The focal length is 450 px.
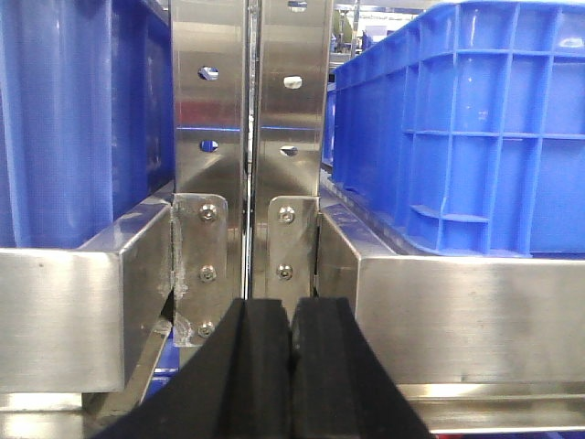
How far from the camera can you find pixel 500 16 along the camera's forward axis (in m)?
0.264

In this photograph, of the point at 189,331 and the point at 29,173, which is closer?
the point at 29,173

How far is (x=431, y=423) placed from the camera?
252 mm

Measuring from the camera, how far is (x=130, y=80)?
311mm

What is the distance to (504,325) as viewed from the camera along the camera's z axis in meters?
0.242

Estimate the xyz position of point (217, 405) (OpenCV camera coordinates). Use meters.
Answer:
(-0.011, 0.032, 0.072)

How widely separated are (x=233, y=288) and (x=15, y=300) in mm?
160

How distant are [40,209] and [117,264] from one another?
61 millimetres

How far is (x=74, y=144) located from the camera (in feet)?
0.839

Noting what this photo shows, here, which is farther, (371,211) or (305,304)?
(371,211)

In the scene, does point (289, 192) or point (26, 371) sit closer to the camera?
point (26, 371)

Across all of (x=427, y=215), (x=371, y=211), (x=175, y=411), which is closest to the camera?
(x=175, y=411)

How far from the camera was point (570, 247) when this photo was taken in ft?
0.947

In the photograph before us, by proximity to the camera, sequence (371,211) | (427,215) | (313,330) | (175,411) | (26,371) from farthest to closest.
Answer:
(371,211) > (427,215) > (26,371) > (313,330) > (175,411)

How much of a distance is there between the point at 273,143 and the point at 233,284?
11.1 cm

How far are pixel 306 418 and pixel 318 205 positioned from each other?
27.4 cm

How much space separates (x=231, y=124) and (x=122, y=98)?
7.2 cm

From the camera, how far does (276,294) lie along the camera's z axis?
0.350 metres

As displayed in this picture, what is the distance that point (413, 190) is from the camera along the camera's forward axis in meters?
0.322

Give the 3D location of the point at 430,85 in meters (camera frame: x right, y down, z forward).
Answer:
(0.097, -0.076, 0.305)

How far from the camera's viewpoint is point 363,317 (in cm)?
23.9

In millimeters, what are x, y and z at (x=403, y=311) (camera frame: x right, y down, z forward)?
(62, 59, 240)

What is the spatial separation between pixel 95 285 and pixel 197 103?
14.1 cm
